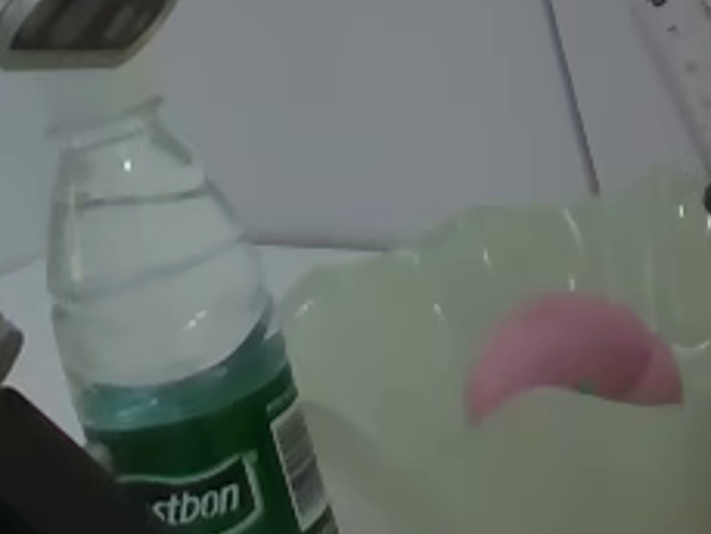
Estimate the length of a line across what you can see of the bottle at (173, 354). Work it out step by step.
Physical size ≈ 5.6 cm
Endpoints: (68, 385), (274, 325)
Apparent size = √((274 − 68)² + (385 − 325)²) = 215 px
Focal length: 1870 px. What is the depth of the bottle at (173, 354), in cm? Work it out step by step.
Distance = focal length × physical size / apparent size = 1870 × 5.6 / 215 = 48.7 cm
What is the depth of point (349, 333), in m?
0.64
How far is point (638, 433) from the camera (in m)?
0.51
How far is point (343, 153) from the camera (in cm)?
91.7
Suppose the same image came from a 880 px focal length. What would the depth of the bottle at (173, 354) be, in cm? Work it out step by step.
Distance = focal length × physical size / apparent size = 880 × 5.6 / 215 = 22.9 cm
